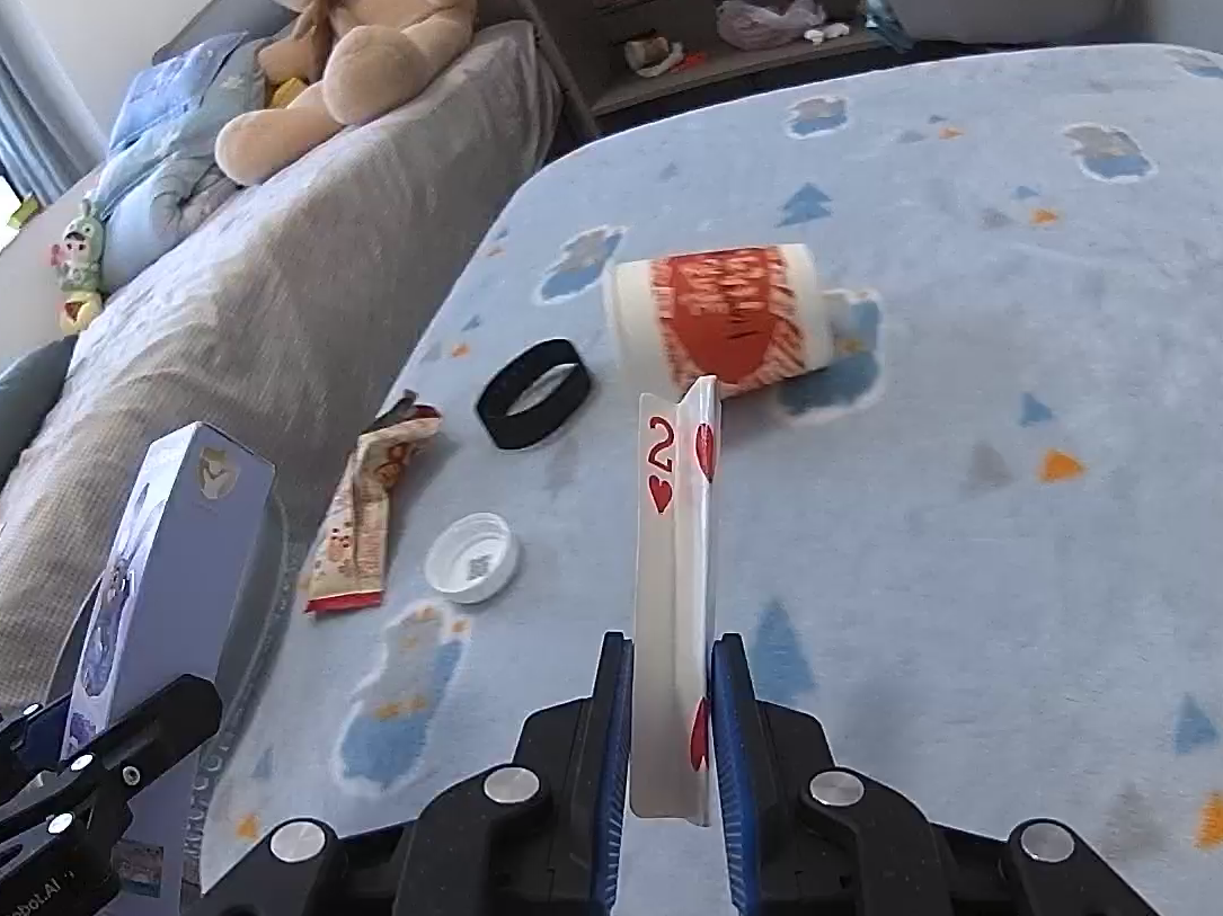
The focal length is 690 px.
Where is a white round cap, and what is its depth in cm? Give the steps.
Pixel: (472, 558)
Edges: (439, 594), (509, 524)
Size in the image = sqrt((509 - 439)**2 + (594 - 524)**2) = 99 px
True size ~ 4.2 cm
Distance from the camera = focal length * true size / size in the image = 690 * 4.2 / 99 = 29.3 cm
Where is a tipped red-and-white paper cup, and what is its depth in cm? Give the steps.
Pixel: (726, 319)
Edges: (615, 335), (832, 311)
Size in the image = sqrt((832 - 615)**2 + (335 - 311)**2) = 218 px
True size ~ 8.3 cm
Distance from the camera = focal length * true size / size in the image = 690 * 8.3 / 218 = 26.3 cm
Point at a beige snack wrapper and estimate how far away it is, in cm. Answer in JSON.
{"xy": [360, 533], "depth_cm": 30.5}
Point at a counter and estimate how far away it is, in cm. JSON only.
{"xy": [1120, 403], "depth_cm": 21.9}
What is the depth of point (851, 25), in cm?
110.4
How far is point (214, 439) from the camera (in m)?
0.170
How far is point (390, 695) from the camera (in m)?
0.254
